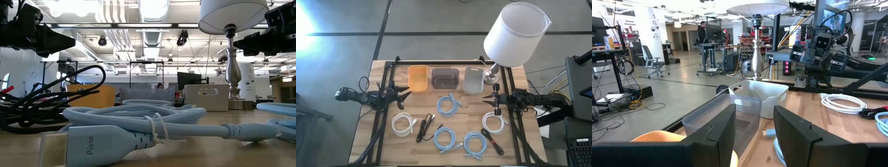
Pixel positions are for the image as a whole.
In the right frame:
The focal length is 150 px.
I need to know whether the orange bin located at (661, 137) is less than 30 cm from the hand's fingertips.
yes
